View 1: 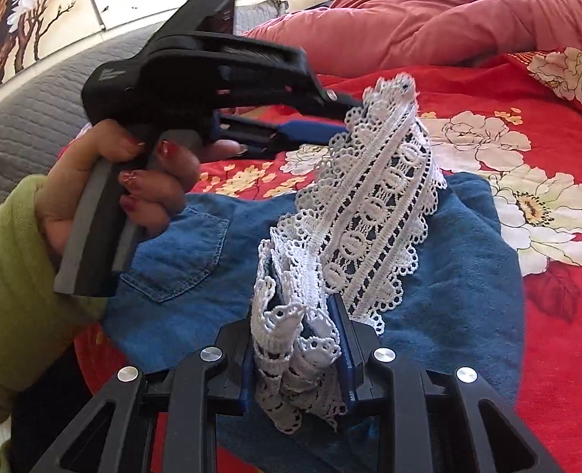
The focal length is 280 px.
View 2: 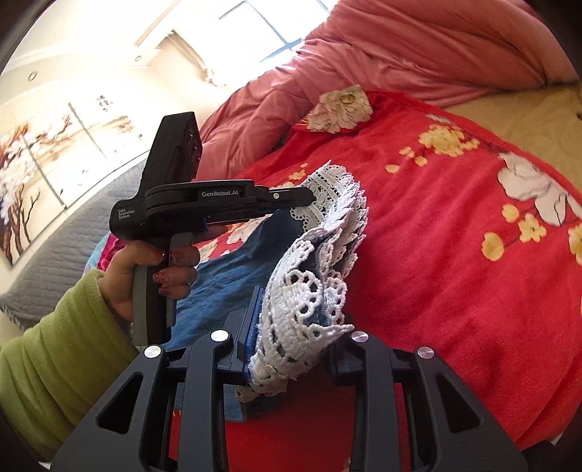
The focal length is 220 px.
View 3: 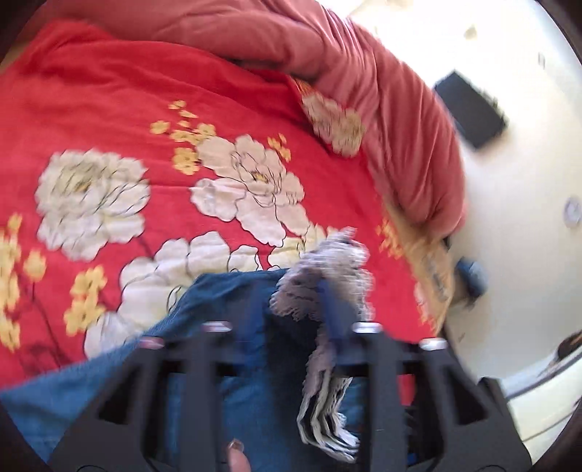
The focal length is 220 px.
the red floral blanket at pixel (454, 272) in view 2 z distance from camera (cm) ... 10.1
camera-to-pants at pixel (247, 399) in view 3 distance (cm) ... 11.7
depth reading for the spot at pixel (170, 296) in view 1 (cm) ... 19.2
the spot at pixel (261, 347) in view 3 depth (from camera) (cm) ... 14.4
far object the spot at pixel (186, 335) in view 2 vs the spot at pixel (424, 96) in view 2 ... spot at pixel (424, 96) in view 2
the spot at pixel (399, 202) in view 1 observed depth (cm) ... 13.6
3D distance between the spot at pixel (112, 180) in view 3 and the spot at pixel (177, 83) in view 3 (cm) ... 19.7
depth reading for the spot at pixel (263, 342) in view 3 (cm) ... 14.6
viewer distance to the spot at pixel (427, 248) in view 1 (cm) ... 14.7
